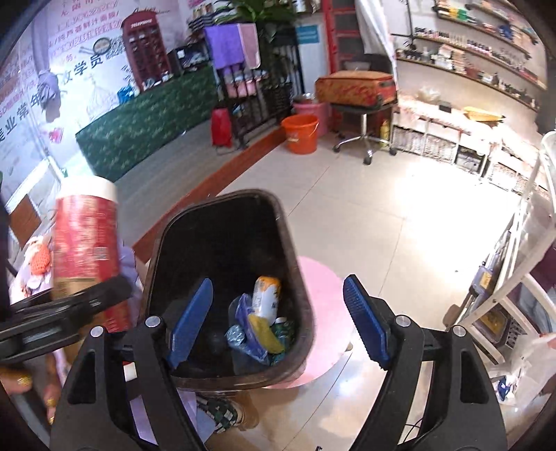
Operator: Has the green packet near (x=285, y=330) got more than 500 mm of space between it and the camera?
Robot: no
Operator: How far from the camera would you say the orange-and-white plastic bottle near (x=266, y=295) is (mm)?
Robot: 410 mm
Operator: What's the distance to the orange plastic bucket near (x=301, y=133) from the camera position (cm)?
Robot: 146.1 cm
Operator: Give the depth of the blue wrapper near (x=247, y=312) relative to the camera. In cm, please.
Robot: 43.7 cm
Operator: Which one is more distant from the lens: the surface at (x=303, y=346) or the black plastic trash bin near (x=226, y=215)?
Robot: the black plastic trash bin near (x=226, y=215)
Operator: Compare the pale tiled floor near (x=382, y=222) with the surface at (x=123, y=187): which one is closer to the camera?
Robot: the pale tiled floor near (x=382, y=222)
